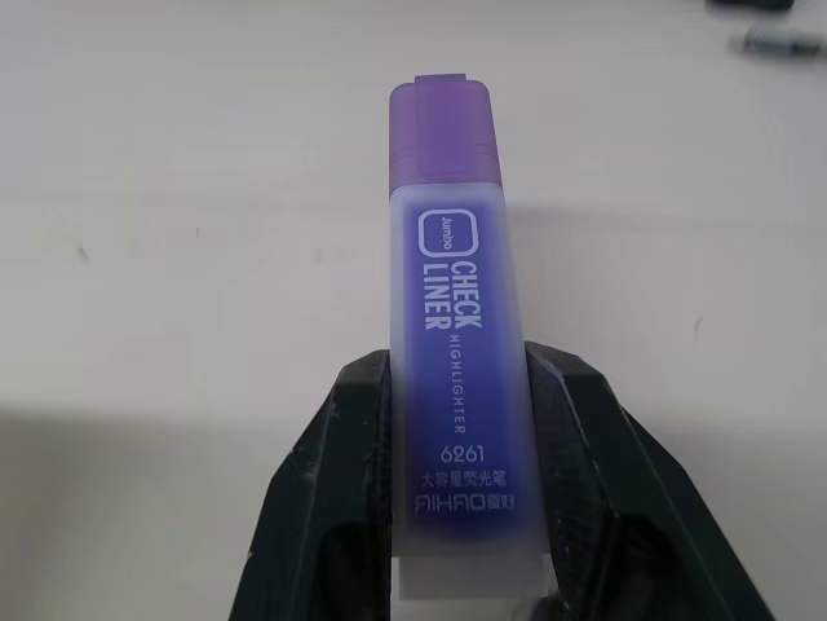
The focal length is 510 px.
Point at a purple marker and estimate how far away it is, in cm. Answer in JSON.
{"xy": [451, 401], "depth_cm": 8.4}
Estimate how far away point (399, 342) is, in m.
0.091
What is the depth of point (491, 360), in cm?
8.8
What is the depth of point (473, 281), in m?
0.096
